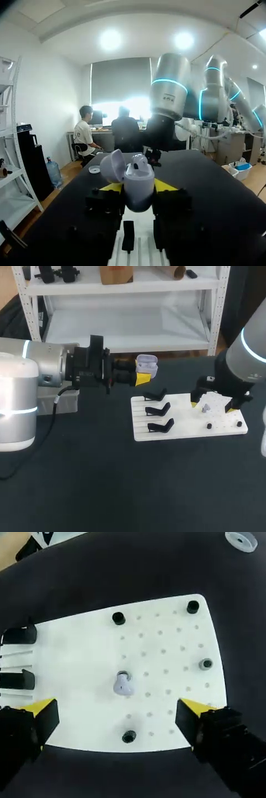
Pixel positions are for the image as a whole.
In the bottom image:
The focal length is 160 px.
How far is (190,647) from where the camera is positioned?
0.159 meters

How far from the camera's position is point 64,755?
0.541ft

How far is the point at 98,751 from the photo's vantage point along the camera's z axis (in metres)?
0.157

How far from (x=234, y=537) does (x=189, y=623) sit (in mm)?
199

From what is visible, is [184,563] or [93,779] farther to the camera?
[184,563]

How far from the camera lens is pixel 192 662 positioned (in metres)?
0.157

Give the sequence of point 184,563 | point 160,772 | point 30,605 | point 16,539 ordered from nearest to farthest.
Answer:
point 160,772
point 184,563
point 30,605
point 16,539

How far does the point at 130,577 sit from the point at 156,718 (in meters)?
0.168

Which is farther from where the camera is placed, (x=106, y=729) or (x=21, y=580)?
(x=21, y=580)

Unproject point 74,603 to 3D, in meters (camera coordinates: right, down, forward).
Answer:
(-0.076, -0.079, 0.193)

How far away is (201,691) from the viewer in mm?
151

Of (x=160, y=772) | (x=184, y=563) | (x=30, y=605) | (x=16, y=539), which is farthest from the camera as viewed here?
(x=16, y=539)

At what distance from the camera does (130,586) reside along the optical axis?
185 mm

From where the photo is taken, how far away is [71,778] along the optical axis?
6.28 inches

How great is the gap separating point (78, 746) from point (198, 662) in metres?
0.157

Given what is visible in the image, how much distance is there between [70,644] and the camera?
0.585 feet

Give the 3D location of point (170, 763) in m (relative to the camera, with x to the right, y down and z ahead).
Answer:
(0.041, 0.106, 0.149)

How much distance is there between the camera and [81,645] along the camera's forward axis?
0.577ft

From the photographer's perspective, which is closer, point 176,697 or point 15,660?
point 176,697

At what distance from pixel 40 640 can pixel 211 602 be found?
0.218 meters

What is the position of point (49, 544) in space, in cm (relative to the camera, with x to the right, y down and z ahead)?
(-74.4, -106.5, 103.9)

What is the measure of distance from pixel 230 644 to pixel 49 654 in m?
0.209

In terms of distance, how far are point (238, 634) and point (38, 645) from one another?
244mm
